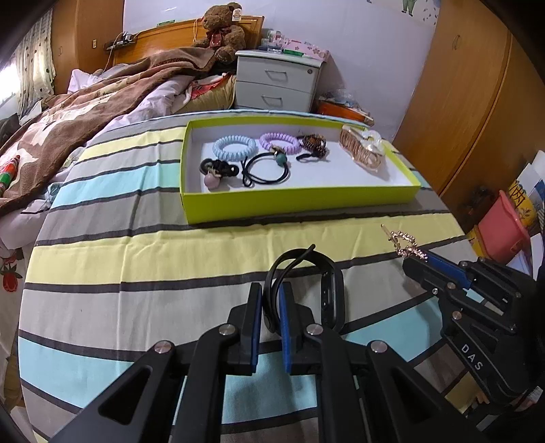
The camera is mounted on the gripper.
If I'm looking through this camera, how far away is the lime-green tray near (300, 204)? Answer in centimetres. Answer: 18.4 centimetres
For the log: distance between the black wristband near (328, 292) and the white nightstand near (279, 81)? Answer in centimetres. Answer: 99.9 centimetres
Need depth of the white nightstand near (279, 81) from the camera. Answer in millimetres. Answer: 791 millimetres
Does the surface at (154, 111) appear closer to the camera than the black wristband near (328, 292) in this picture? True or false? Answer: false
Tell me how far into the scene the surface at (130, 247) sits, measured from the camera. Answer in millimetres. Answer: 148 millimetres
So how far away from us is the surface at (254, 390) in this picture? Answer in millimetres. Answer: 103 millimetres
